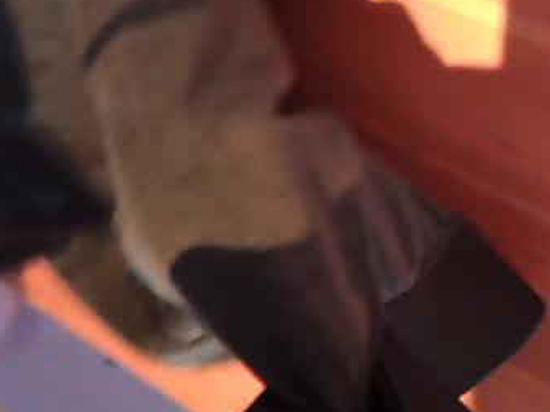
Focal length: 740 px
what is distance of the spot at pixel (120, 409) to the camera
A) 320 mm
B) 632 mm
A
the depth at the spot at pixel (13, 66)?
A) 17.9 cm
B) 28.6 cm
B
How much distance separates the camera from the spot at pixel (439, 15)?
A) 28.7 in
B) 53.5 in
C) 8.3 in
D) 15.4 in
C
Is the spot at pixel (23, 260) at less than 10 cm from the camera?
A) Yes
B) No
B
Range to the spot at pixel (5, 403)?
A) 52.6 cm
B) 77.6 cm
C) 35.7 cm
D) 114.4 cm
C
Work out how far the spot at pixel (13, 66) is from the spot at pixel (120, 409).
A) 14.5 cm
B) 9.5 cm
A
